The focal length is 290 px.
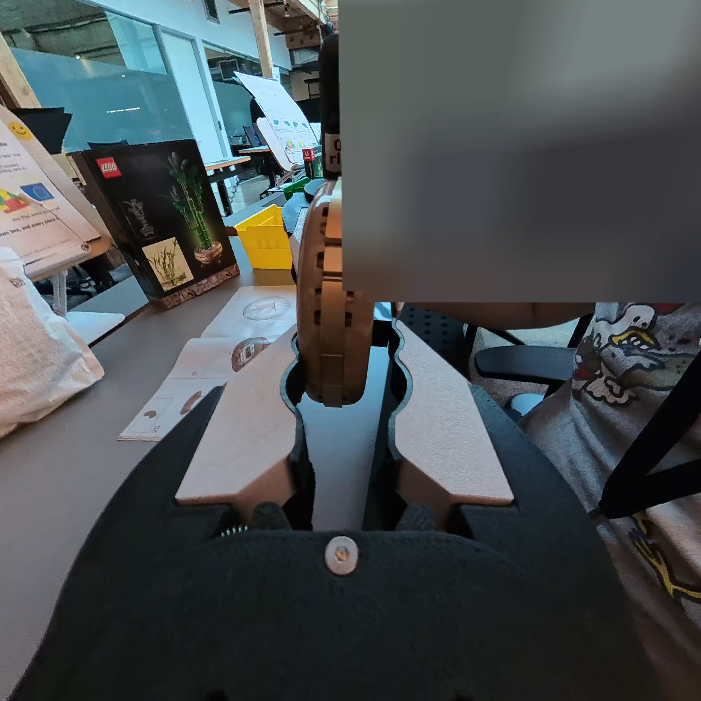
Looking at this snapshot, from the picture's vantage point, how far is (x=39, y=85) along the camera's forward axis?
3.326 meters

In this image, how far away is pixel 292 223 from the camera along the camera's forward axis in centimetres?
19.1

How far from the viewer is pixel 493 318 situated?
383mm

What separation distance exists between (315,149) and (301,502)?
1.422 m

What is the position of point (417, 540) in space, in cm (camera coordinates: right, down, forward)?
(1.2, 3.4, 5.2)

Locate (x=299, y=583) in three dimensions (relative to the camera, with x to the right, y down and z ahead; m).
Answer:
(-0.008, 0.037, 0.047)

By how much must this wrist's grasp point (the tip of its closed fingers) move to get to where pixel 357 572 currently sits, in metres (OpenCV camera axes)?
(0.002, 0.051, -0.104)

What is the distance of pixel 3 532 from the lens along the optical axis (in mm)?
264

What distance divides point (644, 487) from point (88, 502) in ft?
1.484

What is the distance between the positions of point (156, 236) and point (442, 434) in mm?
631

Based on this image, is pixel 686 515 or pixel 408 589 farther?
pixel 686 515

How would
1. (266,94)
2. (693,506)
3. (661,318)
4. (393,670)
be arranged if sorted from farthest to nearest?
(266,94) → (661,318) → (693,506) → (393,670)

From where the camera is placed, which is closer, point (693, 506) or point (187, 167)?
point (693, 506)

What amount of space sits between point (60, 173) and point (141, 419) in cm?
44.3

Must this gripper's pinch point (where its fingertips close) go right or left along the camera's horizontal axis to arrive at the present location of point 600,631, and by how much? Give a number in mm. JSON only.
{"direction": "right", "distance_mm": 39}

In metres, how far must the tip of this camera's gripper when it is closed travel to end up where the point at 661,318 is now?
0.230

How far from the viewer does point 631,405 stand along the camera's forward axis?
0.220 meters

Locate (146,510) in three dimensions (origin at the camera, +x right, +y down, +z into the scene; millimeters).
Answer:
(-42, 33, 60)

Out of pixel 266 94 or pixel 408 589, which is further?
pixel 266 94

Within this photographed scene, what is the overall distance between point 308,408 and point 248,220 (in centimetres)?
54.9

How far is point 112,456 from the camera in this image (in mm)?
320

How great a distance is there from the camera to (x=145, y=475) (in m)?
0.068

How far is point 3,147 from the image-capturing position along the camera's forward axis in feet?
1.366

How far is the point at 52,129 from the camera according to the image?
1406 mm

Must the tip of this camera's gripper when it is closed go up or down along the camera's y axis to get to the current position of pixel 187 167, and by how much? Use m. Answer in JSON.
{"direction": "up", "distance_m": 0.324}

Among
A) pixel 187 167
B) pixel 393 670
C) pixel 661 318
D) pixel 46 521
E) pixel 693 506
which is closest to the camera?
pixel 393 670

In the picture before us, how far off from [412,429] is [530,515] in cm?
3.0
